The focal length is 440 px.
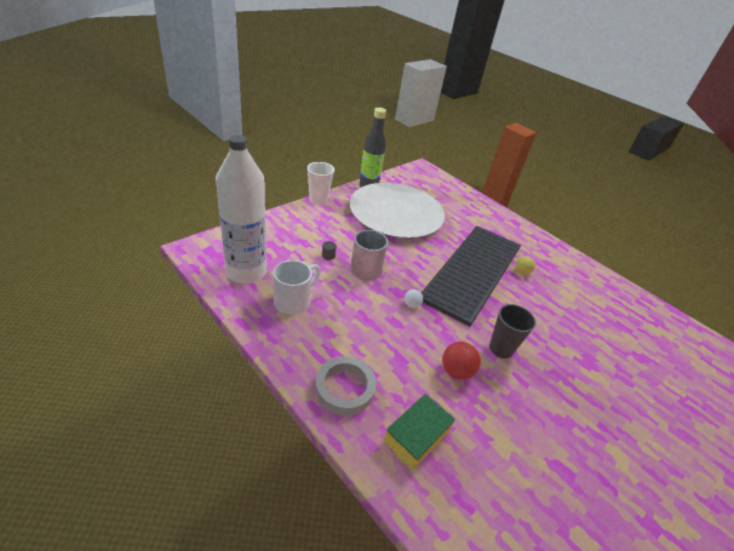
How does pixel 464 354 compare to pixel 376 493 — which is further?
pixel 464 354

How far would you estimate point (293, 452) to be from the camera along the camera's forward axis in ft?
4.337

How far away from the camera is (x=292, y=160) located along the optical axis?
103.07 inches

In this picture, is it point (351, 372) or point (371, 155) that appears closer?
point (351, 372)

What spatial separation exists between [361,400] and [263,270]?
0.377 meters

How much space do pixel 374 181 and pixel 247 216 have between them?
0.534 meters

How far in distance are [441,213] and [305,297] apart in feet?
1.676

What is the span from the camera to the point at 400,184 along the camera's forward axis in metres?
1.308

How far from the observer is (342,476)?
27.44 inches

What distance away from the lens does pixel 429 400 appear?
29.71 inches

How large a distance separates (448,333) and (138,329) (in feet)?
3.852

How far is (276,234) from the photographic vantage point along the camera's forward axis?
3.603 ft

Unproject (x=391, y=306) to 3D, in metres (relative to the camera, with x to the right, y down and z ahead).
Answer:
(0.054, 0.068, 0.963)

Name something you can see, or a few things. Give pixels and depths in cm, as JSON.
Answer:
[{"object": "keyboard", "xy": [470, 275], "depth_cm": 105.2}, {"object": "cup", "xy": [508, 336], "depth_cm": 84.4}, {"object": "bottle", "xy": [373, 150], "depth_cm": 122.3}, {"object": "sponge", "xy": [418, 430], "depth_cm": 71.0}]

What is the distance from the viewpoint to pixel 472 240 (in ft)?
3.801

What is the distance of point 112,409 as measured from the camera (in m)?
1.346

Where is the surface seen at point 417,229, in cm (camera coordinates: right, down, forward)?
(13.4, -12.3, 118.0)
